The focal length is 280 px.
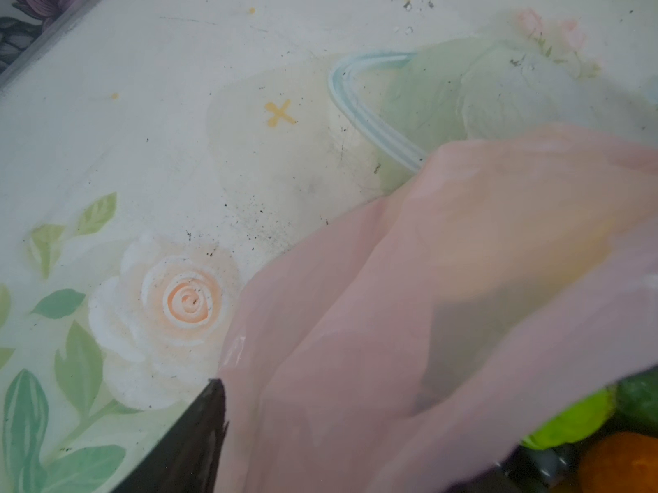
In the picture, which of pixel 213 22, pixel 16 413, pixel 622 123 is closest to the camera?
pixel 16 413

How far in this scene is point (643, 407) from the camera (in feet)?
0.48

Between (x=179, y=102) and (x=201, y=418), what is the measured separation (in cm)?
19.1

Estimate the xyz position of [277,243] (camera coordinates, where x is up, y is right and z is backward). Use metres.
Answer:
(0.003, -0.034, -0.182)

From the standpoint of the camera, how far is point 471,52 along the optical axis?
8.86 inches

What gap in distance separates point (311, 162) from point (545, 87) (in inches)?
7.97

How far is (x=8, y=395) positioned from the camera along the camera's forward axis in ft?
0.49

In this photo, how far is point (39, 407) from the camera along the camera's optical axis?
15.2cm

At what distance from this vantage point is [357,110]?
20.4 cm

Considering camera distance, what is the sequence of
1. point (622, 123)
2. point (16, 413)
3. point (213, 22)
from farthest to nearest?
1. point (622, 123)
2. point (213, 22)
3. point (16, 413)

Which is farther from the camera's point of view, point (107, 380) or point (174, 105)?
point (174, 105)

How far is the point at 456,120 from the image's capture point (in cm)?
21.4

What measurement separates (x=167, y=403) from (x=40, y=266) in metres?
0.11

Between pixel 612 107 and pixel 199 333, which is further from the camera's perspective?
pixel 612 107

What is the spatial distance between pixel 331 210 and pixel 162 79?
14.8 centimetres

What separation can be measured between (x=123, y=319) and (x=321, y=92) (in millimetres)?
194

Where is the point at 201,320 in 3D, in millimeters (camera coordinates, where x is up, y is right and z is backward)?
(-42, -79, -169)

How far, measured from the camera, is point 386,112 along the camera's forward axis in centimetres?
20.7

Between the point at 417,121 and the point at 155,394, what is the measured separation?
244 mm

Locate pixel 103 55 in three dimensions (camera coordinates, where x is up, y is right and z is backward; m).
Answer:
(0.127, -0.160, -0.184)

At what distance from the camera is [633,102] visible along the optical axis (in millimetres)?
238

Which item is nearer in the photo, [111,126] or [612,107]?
[111,126]

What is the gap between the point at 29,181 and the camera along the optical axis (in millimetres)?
166
